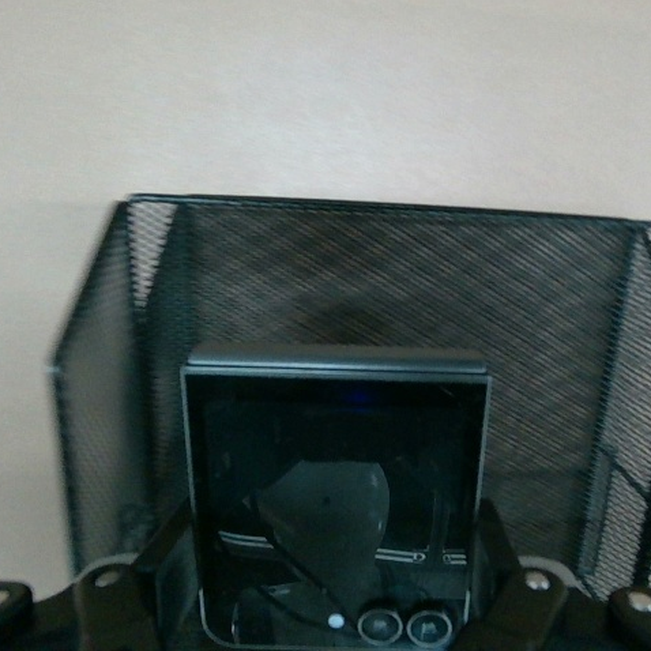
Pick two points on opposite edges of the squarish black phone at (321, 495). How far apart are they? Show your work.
Actual size ≈ 7.2 cm
Opposite edges: (191, 495), (479, 497)
Size in the image = sqrt((479 - 191)^2 + (497 - 495)^2) = 288 px
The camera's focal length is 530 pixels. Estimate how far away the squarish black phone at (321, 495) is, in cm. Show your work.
Distance = focal length * actual size / size in the image = 530 * 7.2 / 288 = 13.2 cm
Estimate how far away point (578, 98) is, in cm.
27.2
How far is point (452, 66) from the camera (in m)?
0.264
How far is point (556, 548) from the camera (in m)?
0.330
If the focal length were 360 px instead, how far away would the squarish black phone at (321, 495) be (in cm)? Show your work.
Distance = focal length * actual size / size in the image = 360 * 7.2 / 288 = 9.0 cm
